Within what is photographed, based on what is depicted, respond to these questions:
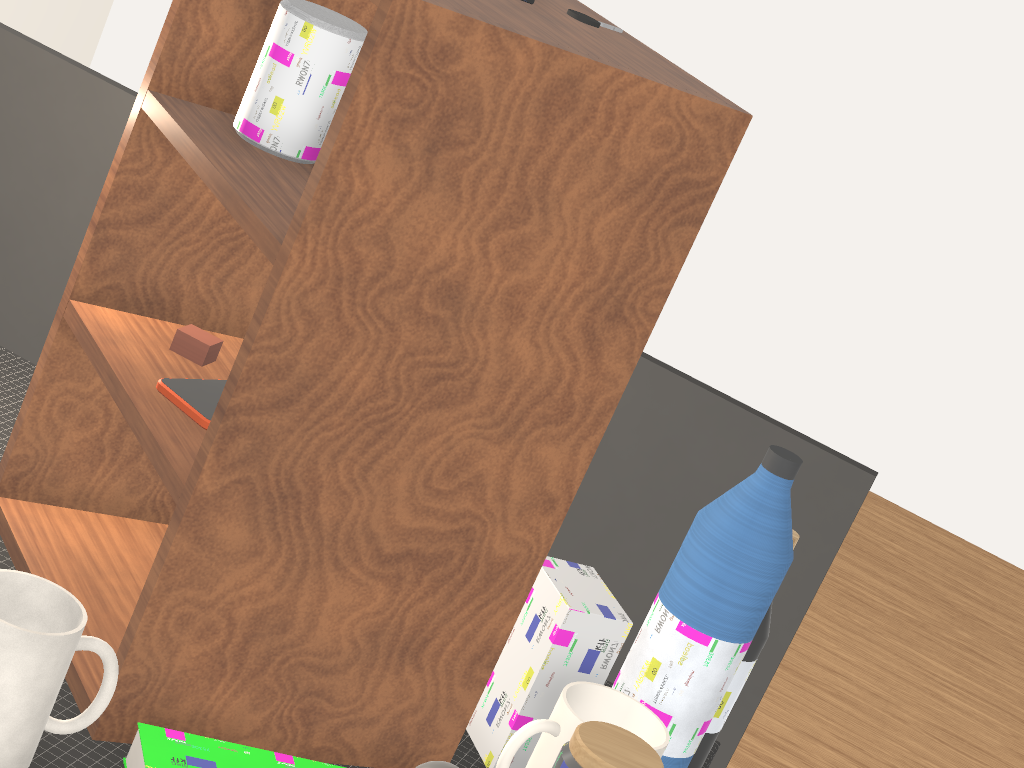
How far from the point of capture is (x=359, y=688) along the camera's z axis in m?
1.516

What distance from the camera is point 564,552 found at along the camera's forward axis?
2087 mm

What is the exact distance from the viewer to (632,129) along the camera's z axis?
1394 millimetres

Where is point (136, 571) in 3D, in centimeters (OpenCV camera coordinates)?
(-30.9, 15.4, 166.2)

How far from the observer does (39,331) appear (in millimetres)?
2231

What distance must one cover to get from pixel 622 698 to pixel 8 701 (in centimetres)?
50.5

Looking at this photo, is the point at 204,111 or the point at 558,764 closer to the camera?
the point at 558,764

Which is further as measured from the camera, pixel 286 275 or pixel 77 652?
pixel 77 652

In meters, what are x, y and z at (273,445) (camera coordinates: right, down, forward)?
(-0.163, 0.042, 1.384)

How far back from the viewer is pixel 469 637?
1.541 metres

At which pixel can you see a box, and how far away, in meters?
(548, 655), 1.593 meters

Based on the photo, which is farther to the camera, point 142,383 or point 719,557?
point 719,557

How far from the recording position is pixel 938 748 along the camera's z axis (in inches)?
172.60

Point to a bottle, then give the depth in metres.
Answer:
(713,604), 1.652 metres

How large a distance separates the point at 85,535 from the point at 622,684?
467 mm

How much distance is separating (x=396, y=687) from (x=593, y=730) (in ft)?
0.532

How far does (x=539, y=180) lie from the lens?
4.527 feet

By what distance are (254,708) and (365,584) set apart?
12.3cm

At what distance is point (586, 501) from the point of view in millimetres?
2070
